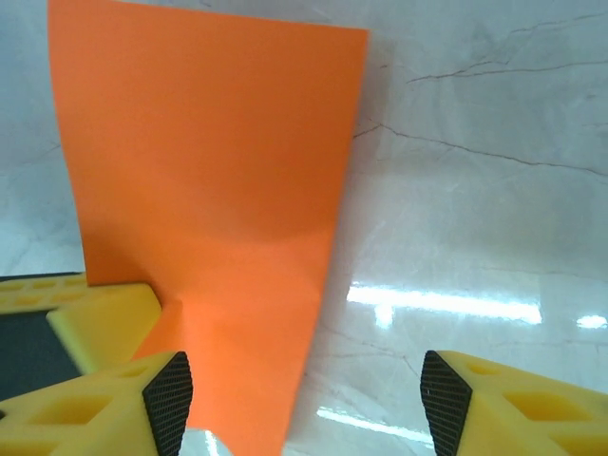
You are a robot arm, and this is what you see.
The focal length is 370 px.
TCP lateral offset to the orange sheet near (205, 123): 35 millimeters to the left.
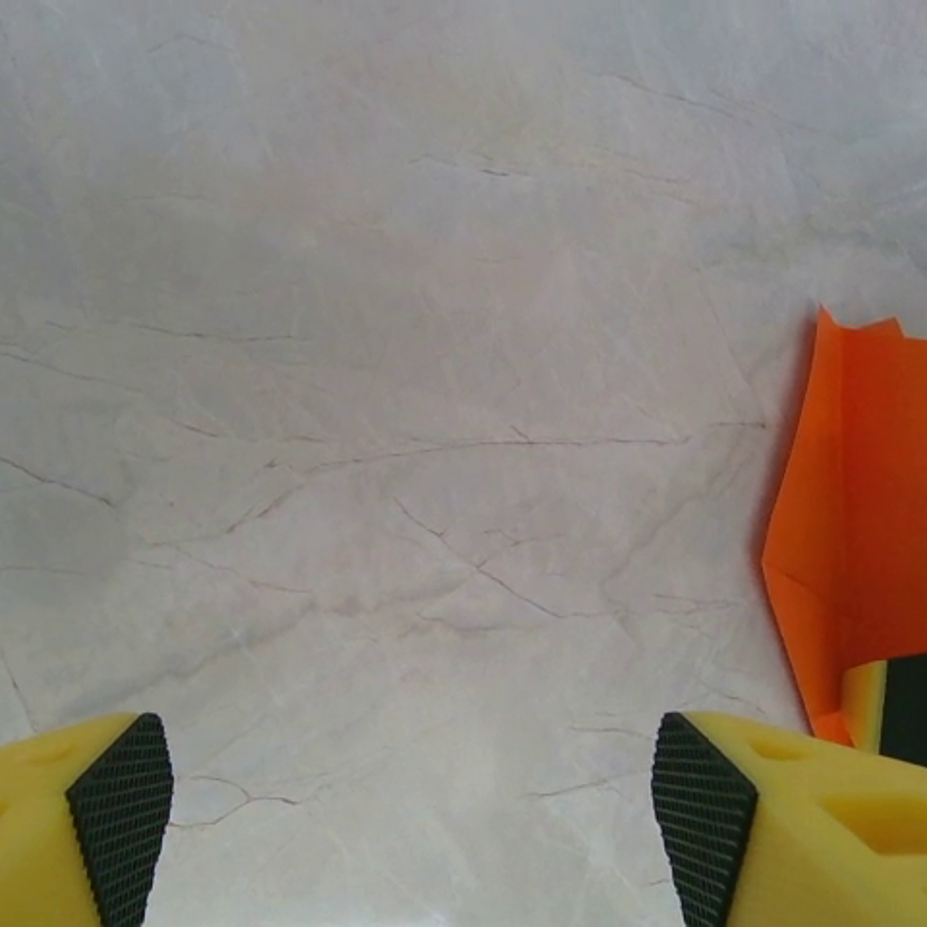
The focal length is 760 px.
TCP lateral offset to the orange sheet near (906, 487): 165 millimeters to the right.
